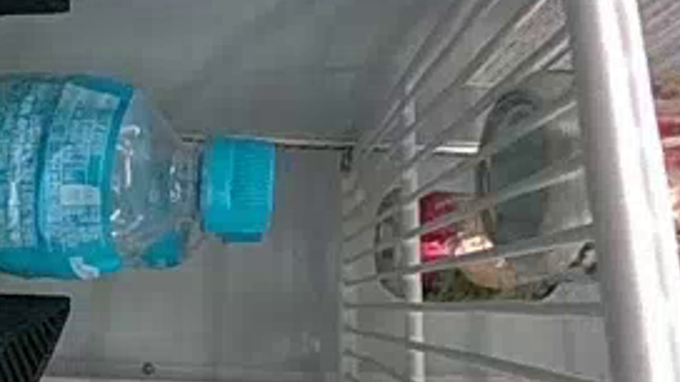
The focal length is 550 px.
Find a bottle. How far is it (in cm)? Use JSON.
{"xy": [23, 176], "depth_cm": 14.2}
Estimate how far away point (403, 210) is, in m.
0.278
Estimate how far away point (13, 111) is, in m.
0.146
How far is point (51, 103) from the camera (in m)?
0.149
